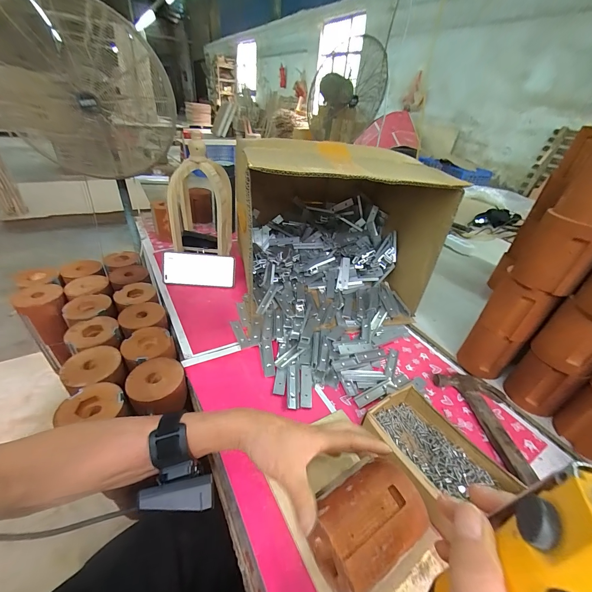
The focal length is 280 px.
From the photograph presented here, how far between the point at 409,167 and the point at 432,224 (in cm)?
14.2

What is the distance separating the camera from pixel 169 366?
1.430ft

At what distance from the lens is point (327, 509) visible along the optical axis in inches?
10.34

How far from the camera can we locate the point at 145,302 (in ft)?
1.833

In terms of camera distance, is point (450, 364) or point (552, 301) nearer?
point (552, 301)

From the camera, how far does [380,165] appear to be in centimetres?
57.7

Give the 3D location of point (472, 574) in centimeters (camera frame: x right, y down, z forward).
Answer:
(7.8, 12.4, 12.5)

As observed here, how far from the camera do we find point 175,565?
379 mm

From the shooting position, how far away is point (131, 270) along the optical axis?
65.9 cm

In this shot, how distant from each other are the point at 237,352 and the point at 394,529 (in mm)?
343

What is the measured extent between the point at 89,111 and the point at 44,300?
0.826 meters

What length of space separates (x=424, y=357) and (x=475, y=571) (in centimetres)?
47.0

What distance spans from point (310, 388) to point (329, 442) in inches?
6.63

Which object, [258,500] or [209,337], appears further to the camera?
[209,337]

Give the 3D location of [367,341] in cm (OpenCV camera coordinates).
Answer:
(14.2, 9.0, 55.6)

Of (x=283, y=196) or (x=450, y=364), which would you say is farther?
(x=283, y=196)

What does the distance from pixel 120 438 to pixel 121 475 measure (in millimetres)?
36

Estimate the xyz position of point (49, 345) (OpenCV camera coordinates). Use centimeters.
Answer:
(-50.8, 10.2, 58.0)

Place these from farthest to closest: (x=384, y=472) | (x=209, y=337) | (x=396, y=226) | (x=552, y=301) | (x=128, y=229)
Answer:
1. (x=128, y=229)
2. (x=396, y=226)
3. (x=209, y=337)
4. (x=552, y=301)
5. (x=384, y=472)

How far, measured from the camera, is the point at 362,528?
10.04 inches

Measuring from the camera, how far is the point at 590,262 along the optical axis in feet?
1.169

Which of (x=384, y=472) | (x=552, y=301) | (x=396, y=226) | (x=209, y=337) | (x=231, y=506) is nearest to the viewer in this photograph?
(x=384, y=472)

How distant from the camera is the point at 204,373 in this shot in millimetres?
471
